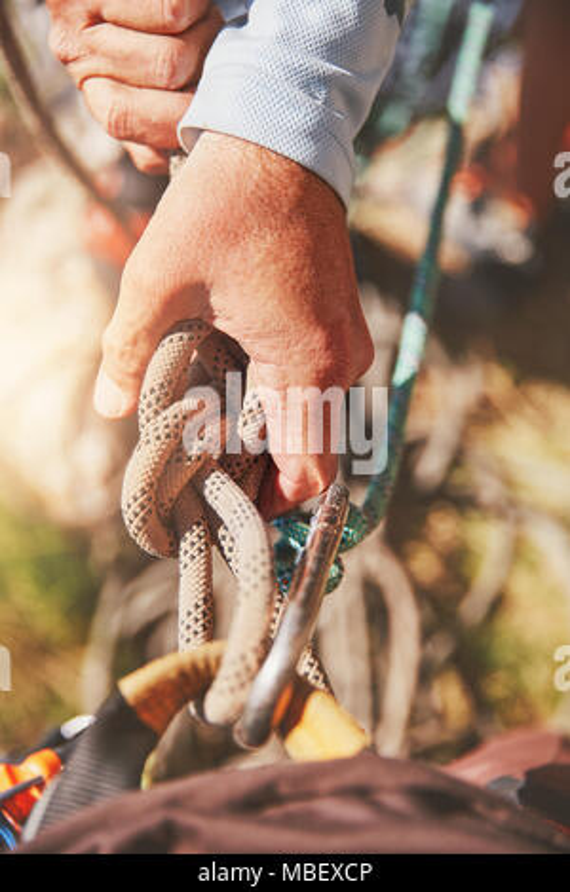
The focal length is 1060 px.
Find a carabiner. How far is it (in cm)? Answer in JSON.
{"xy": [295, 621], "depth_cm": 40.3}
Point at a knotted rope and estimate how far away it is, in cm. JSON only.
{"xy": [206, 503], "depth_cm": 48.3}
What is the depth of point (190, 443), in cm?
47.6
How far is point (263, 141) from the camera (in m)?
0.47
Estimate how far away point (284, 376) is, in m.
0.49
